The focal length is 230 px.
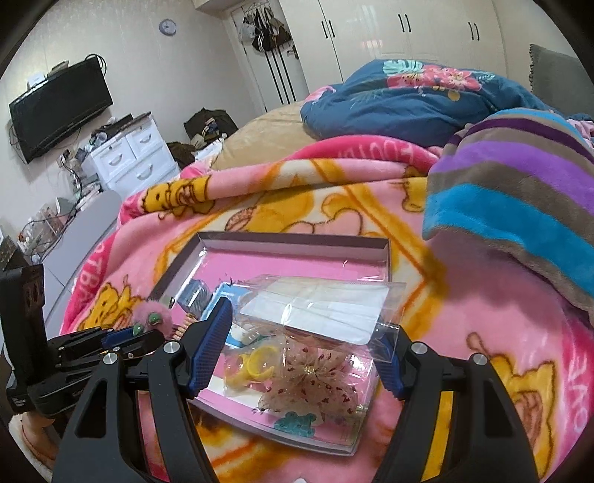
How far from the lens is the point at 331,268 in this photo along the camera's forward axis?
0.950 ft

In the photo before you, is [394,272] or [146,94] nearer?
[394,272]

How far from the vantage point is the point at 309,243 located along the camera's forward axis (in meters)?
0.299

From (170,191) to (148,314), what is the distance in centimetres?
38.2

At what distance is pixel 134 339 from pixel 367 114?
549mm

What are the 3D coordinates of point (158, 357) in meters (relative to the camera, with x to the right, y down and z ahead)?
(-0.052, 0.042, 0.067)

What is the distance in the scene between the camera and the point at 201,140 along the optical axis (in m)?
1.673

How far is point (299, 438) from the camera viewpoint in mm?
146

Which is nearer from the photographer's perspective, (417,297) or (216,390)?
(216,390)

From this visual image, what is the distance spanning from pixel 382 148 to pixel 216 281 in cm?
37.2

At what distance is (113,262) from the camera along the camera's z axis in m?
0.403

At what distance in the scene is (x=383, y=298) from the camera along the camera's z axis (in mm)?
101

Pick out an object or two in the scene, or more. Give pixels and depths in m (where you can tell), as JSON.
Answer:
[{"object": "clear plastic box", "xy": [316, 308]}, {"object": "sheer spotted fabric flower", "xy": [316, 379], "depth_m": 0.168}]

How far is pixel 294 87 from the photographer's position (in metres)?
2.569

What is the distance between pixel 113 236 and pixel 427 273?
0.612m

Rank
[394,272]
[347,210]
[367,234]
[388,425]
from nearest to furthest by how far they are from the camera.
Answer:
[388,425] < [394,272] < [367,234] < [347,210]

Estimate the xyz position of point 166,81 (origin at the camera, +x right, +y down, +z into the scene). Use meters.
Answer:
(-1.237, -1.559, 1.489)

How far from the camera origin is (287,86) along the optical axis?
2.597m
